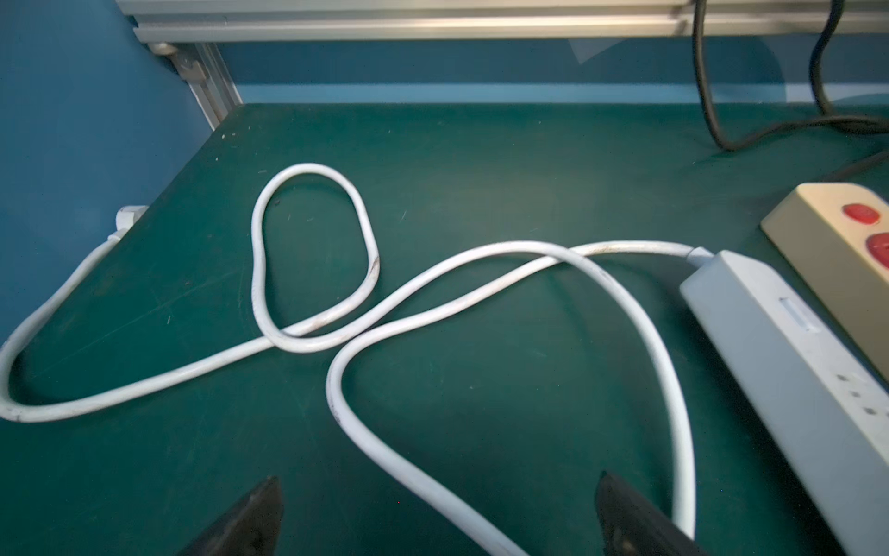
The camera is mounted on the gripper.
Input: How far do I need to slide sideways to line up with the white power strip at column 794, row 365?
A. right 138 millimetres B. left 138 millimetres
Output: A
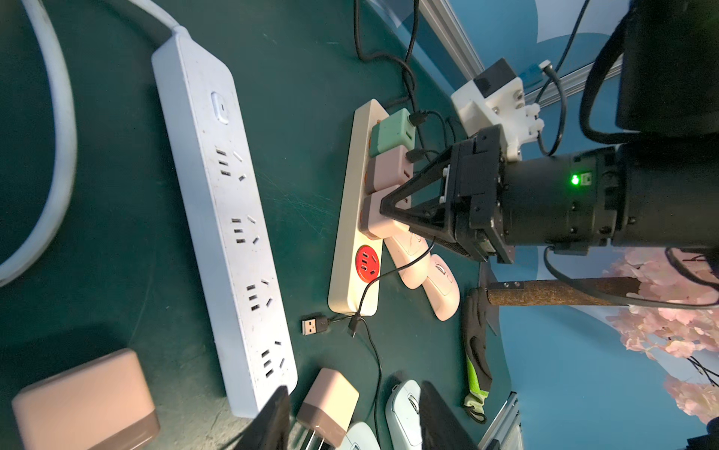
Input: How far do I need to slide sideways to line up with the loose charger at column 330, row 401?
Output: left 20 millimetres
